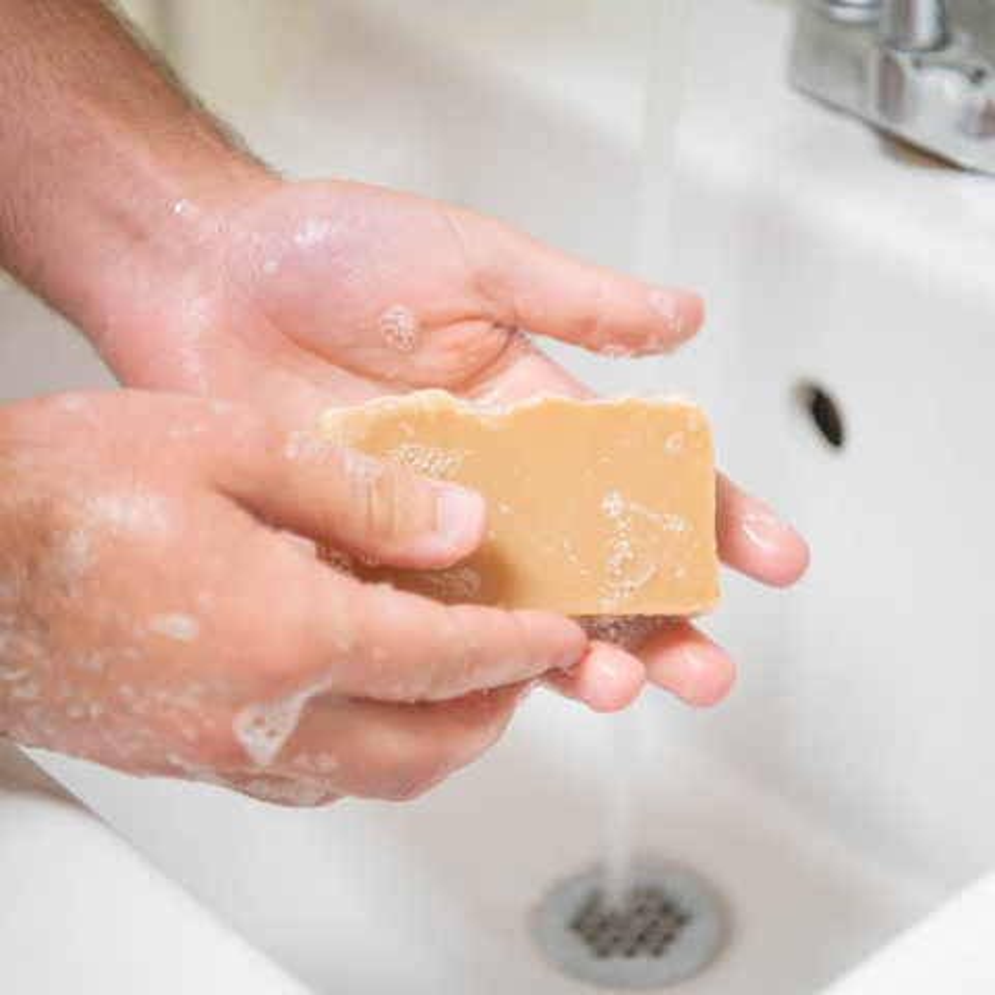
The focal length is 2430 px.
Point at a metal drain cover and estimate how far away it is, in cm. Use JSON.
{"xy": [633, 929], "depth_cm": 68.8}
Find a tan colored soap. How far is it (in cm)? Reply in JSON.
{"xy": [560, 498], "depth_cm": 53.7}
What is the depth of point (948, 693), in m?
0.661
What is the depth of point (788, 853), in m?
0.711
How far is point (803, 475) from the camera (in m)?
0.686
